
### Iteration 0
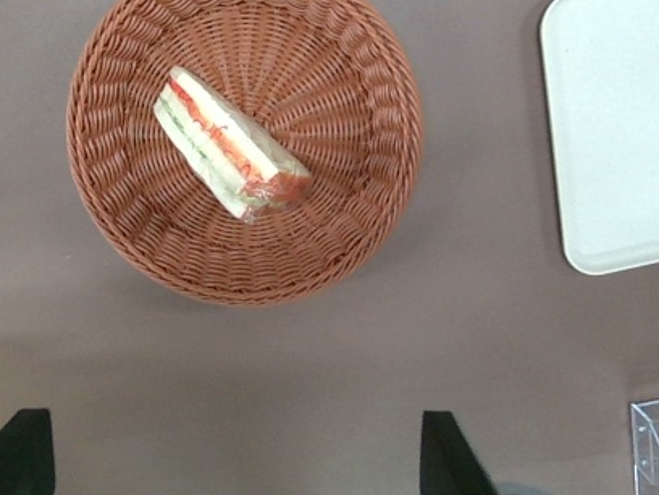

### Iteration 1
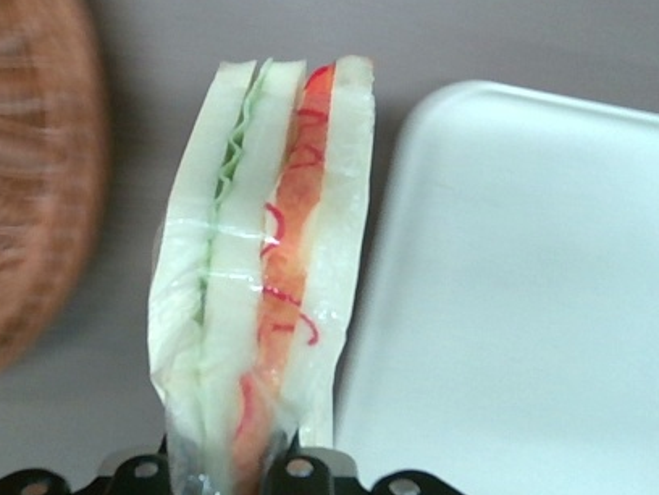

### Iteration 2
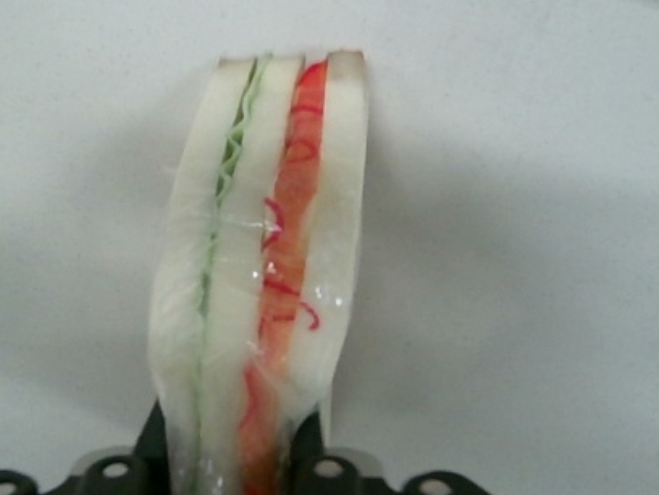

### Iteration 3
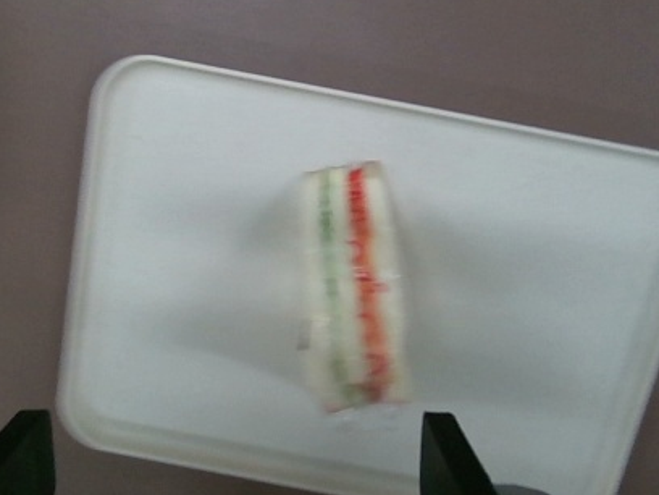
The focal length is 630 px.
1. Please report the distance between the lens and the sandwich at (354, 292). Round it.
34 cm.
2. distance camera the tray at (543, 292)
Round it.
41 cm.
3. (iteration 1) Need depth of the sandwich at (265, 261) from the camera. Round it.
13 cm.
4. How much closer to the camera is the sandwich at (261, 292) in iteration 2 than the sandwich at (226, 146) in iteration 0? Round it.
33 cm.
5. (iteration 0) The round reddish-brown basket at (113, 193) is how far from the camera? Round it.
53 cm.
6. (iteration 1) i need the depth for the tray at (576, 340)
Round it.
33 cm.
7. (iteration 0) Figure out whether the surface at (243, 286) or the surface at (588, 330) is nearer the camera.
The surface at (243, 286).
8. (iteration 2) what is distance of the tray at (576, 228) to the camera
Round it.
22 cm.
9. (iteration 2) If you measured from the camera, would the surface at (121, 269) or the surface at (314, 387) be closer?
The surface at (314, 387).
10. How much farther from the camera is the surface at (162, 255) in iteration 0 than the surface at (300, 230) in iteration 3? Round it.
15 cm.
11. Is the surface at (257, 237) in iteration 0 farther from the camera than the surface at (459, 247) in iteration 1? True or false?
True.
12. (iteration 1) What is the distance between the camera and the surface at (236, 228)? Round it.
13 cm.
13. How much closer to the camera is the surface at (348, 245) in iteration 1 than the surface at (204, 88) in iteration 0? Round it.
35 cm.
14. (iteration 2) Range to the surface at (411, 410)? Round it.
24 cm.
